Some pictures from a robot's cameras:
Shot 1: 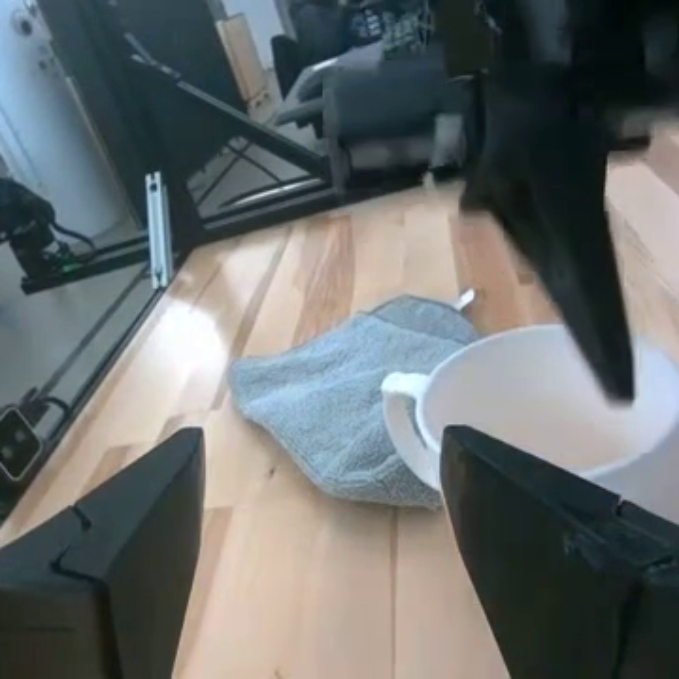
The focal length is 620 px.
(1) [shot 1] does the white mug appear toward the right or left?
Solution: right
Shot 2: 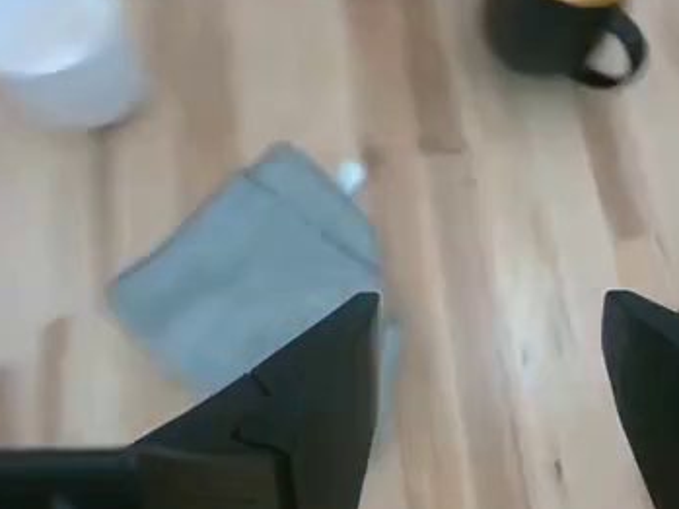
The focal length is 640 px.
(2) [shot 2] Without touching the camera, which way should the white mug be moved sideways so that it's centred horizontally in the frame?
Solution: right
